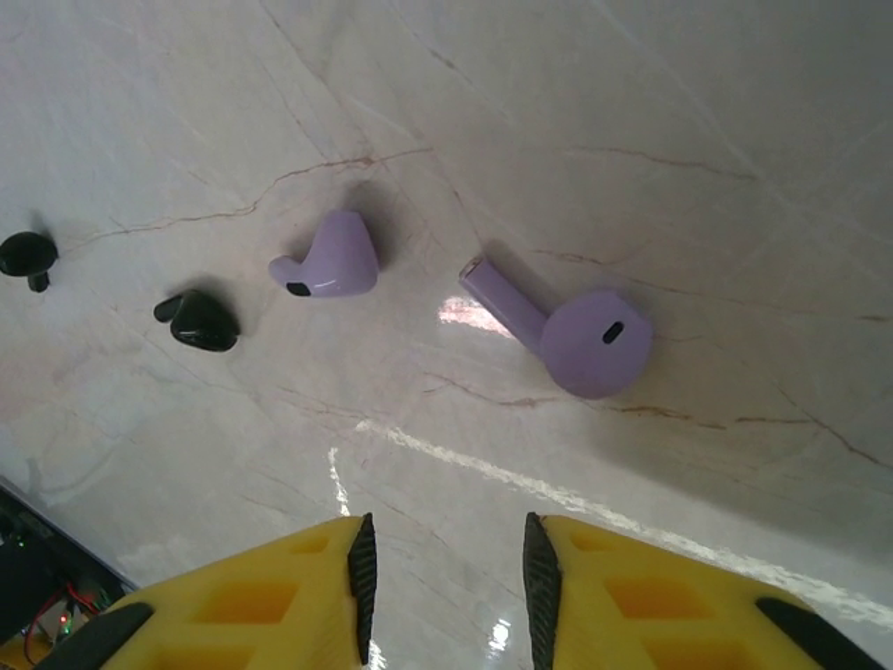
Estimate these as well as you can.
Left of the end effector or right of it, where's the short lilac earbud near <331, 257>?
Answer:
Left
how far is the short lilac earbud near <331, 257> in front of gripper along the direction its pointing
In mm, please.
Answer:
28 mm
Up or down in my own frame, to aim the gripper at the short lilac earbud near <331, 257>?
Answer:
Up
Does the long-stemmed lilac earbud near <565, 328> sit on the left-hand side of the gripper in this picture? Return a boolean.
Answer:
False
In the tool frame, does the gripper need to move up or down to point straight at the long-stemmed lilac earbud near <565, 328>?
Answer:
Up
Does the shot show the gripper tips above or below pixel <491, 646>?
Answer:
Above
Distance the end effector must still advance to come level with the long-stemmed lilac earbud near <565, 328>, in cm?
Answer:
1.2 cm
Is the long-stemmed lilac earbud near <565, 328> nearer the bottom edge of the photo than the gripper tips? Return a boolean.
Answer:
False
